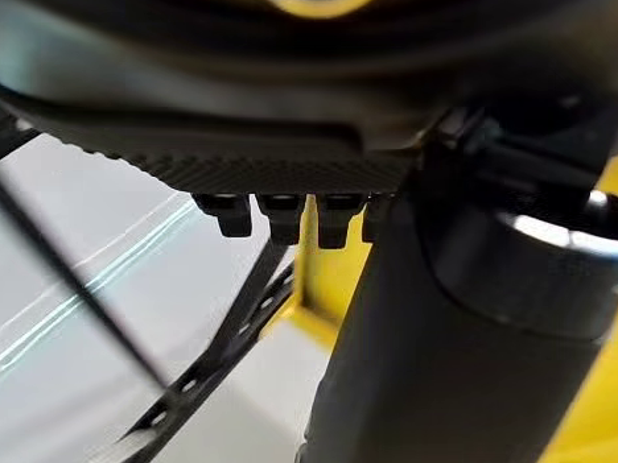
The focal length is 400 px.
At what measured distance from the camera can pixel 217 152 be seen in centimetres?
6.7

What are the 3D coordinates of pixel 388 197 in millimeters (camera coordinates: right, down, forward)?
(15, -6, 78)

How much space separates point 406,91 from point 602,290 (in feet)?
0.127

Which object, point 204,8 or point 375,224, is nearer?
point 204,8

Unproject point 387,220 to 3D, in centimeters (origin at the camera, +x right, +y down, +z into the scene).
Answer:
(1.3, -0.2, 6.7)

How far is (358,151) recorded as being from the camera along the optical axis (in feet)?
0.210

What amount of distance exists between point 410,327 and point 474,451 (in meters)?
0.024

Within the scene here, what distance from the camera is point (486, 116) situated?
62 mm

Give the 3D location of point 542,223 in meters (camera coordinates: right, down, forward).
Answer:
(0.034, -0.001, 0.059)

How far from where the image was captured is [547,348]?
5.4 centimetres

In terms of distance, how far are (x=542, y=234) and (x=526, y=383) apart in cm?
2.2

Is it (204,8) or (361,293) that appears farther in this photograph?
(361,293)

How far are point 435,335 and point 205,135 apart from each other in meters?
0.047

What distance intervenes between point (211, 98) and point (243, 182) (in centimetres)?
1.9

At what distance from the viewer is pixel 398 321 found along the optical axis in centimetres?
6.6

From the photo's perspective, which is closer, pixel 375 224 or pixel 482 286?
pixel 482 286

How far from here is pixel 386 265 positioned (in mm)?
69

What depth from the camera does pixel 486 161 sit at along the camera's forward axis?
6.3cm

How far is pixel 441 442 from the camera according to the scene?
63 mm

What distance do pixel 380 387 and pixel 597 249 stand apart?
39 mm

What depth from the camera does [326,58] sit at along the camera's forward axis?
0.055m
